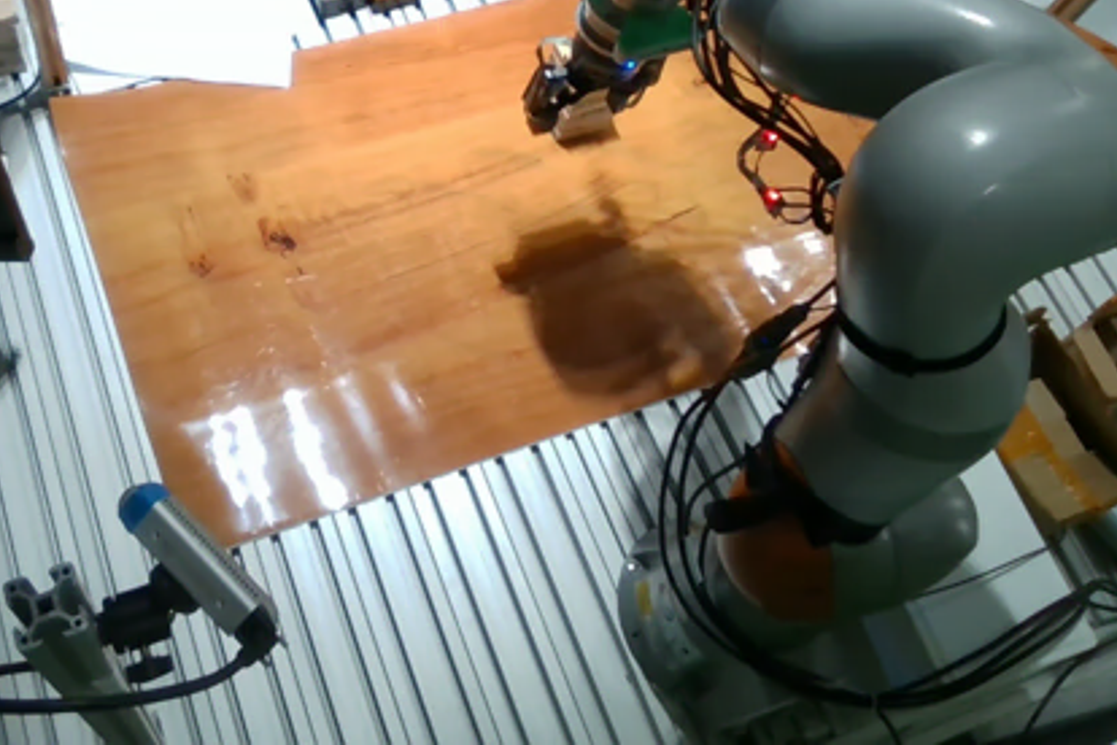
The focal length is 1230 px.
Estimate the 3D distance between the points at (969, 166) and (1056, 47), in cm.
12.6
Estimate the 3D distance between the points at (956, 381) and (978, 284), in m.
0.101
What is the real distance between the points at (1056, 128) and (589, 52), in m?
0.547
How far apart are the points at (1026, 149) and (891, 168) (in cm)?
7.1
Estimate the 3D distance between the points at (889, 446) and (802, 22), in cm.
30.3
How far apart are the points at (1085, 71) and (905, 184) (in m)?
0.131
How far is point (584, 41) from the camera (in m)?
1.201
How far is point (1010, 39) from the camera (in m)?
0.779
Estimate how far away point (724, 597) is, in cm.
99.5
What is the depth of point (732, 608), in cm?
99.3
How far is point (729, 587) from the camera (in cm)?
98.4
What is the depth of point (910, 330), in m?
0.771
